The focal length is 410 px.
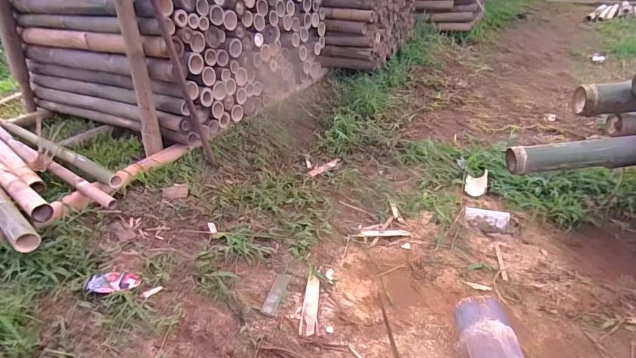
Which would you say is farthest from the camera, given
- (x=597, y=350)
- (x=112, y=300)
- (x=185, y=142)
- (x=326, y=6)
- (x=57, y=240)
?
(x=326, y=6)

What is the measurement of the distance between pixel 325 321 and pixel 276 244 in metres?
0.32

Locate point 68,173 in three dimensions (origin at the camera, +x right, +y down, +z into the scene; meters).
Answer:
(-0.912, -0.019, 1.497)

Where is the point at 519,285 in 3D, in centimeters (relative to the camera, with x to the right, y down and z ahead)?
(53.6, 28.3, 109.2)

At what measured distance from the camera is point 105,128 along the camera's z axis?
2.08 meters

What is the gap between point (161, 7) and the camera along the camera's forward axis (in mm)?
1513

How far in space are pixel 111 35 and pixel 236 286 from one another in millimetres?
1450

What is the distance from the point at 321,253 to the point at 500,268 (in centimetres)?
50.5

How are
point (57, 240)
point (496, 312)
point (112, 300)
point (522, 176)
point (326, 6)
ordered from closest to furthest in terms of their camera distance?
1. point (496, 312)
2. point (112, 300)
3. point (57, 240)
4. point (522, 176)
5. point (326, 6)

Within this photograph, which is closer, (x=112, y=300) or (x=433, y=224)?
(x=112, y=300)

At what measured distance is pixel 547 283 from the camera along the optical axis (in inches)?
42.92

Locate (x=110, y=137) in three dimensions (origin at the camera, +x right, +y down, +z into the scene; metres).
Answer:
(-1.015, -0.204, 2.004)

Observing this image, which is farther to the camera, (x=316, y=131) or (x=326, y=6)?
(x=326, y=6)

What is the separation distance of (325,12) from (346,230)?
5.812 feet

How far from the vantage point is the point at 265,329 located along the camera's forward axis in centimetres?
95.9

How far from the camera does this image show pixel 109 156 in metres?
1.87

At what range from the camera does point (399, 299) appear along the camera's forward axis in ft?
3.49

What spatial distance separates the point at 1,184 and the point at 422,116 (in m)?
1.87

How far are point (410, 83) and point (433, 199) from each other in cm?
150.8

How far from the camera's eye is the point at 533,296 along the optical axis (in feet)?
3.47

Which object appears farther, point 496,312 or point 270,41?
point 270,41

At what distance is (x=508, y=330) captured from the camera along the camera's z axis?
754 millimetres

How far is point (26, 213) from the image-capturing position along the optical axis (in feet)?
4.17
